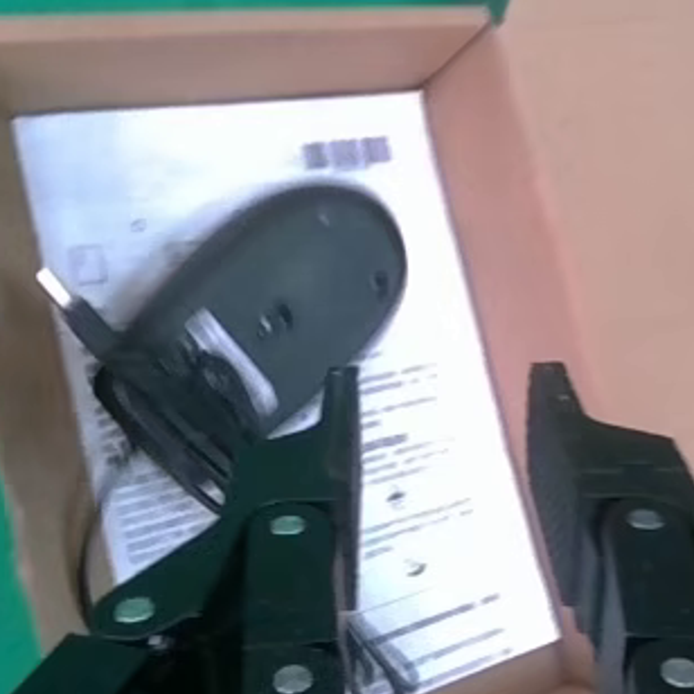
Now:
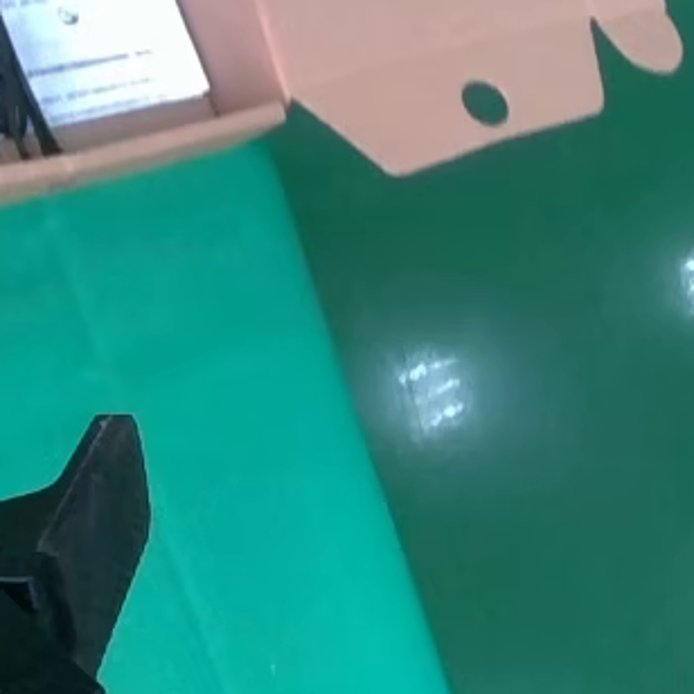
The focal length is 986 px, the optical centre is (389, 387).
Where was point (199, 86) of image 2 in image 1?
[548, 636]
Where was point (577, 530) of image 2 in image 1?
out of view
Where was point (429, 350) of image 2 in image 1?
out of view
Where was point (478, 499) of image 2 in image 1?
out of view
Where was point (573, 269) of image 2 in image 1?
out of view
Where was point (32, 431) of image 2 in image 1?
out of view
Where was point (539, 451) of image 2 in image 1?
out of view
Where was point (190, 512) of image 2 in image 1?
out of view
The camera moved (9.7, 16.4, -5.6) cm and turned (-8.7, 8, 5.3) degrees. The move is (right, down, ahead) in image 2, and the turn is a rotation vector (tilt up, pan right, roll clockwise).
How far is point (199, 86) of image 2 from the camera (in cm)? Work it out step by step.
Match in image 1: (548, 636)
Lens distortion: small
With the camera's turn undone = (548, 636) rotated by (8.7, -8, -5.3) degrees = (421, 470)
Disparity in y = 470 - 86 = 384 px
Pixels from centre = 470 - 387 = 83 px
Depth = (focal length * move down - pixels from centre * move ahead) / disparity = (986 * 16.4 - 83 * (-5.6)) / 384 = (16170.4 - (-464.8)) / 384 = 16635.2 / 384 = 43.3 cm
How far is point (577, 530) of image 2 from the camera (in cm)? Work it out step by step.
Match in image 1: out of view, so can't triangulate
Depth ~ 54.4 cm
